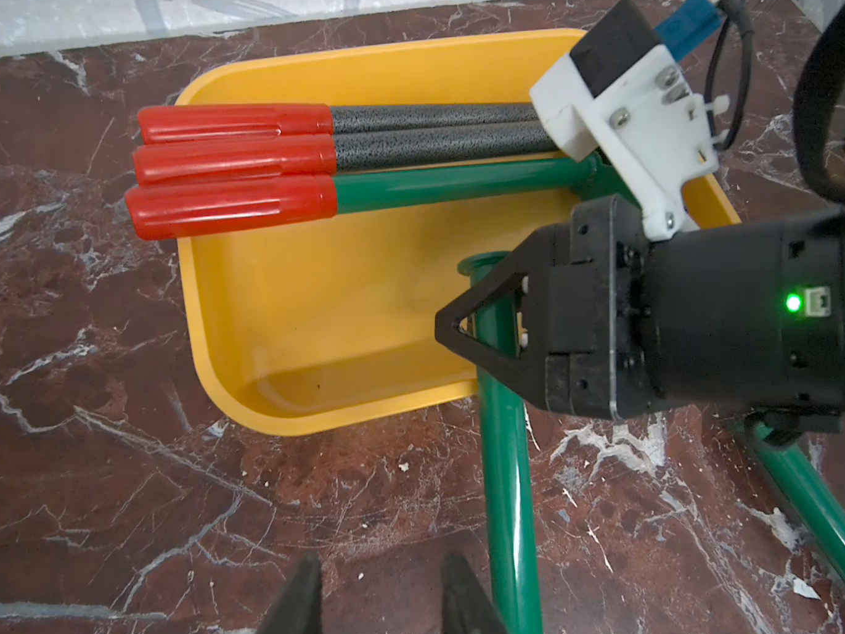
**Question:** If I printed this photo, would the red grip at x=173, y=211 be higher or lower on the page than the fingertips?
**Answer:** In the photo, the red grip at x=173, y=211 appears higher than the fingertips.

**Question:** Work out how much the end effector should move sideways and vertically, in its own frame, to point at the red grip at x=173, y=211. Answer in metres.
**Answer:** To center the red grip at x=173, y=211 on the tool axis, the gripper moves 0.108 m left and 0.047 m up.

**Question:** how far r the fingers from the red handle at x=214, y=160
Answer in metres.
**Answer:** About 0.219 m straight-line.

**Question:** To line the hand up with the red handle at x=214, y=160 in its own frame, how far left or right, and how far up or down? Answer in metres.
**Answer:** It's 0.093 m left and 0.067 m up in the gripper's frame.

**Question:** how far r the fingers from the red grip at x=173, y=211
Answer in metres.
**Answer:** About 0.196 m straight-line.

